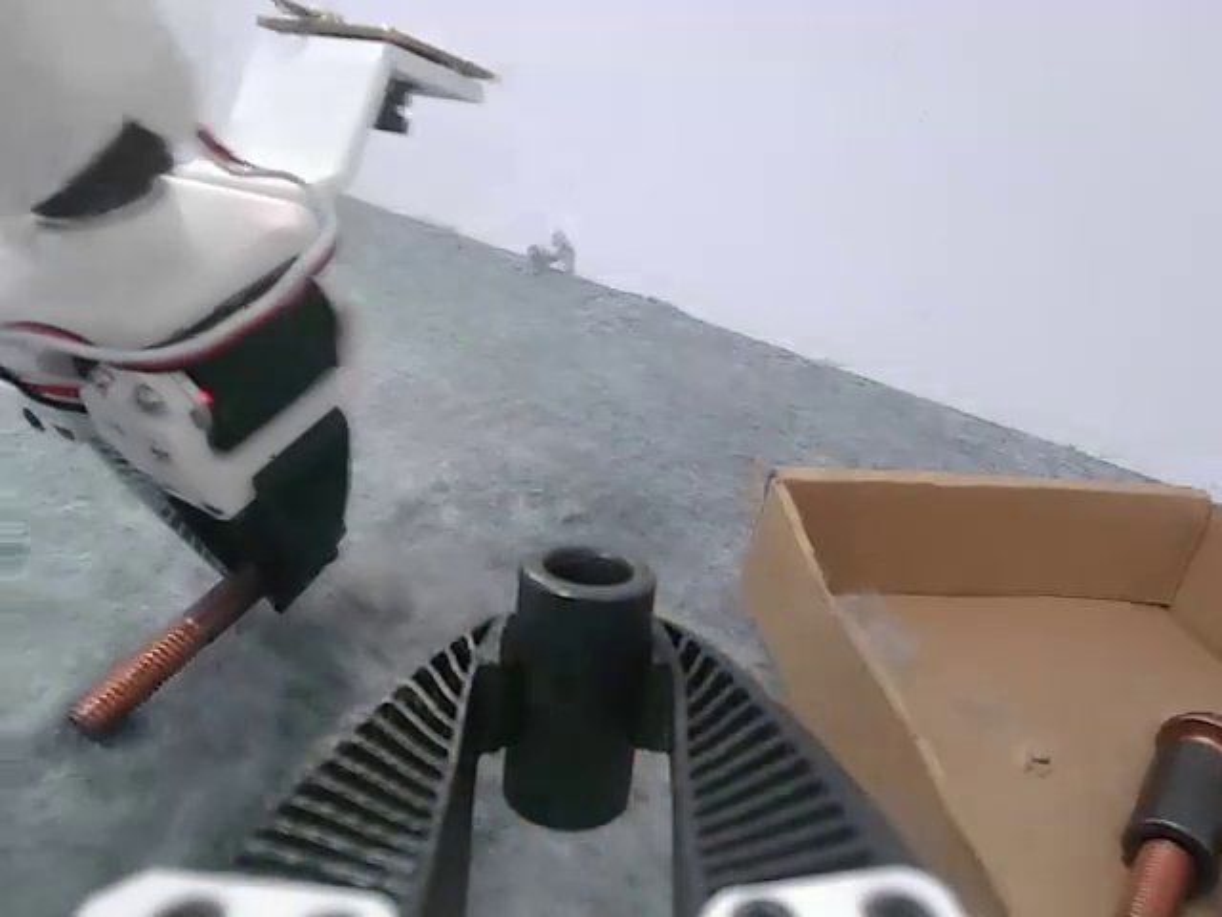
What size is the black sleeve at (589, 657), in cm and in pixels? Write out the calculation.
True size ≈ 3.7 cm
Edges: (567, 829), (603, 553)
Size in the image = √((603 - 567)² + (829 - 553)²) = 278 px
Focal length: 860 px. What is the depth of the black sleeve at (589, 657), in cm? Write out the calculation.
Distance = focal length × true size / size in the image = 860 × 3.7 / 278 = 11.4 cm
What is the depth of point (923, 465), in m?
0.34
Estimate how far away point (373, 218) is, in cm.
53.3
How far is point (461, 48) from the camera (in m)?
0.49
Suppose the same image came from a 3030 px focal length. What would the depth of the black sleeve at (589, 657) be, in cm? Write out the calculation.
Distance = focal length × true size / size in the image = 3030 × 3.7 / 278 = 40.3 cm
